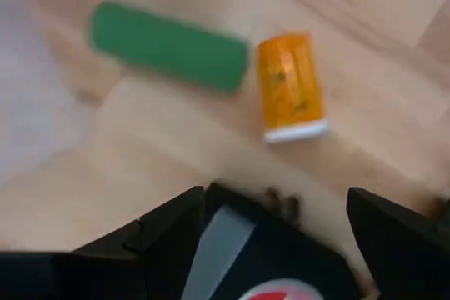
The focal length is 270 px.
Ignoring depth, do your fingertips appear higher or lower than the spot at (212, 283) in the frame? Higher
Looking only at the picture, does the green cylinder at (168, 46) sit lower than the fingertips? No
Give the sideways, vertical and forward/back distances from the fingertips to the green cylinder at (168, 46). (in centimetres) Left by 6.5 centimeters, up by 5.8 centimeters and forward by 9.4 centimeters
